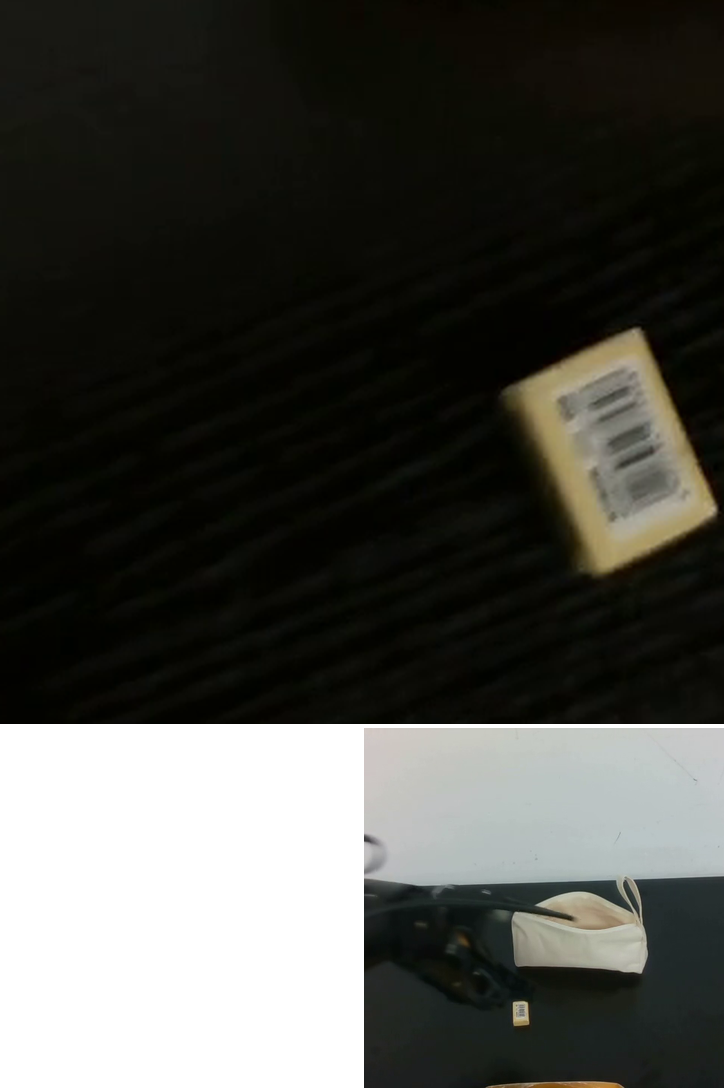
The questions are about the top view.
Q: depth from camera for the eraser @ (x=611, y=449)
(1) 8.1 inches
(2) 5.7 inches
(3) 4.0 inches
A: 1
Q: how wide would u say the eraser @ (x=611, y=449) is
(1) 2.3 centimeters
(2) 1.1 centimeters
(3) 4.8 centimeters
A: 1
